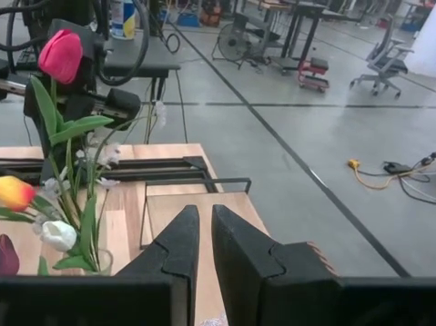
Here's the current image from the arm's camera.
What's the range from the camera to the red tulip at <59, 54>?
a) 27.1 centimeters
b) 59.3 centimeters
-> a) 27.1 centimeters
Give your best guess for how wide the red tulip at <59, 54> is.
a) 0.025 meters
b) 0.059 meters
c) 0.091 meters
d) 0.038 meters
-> d) 0.038 meters
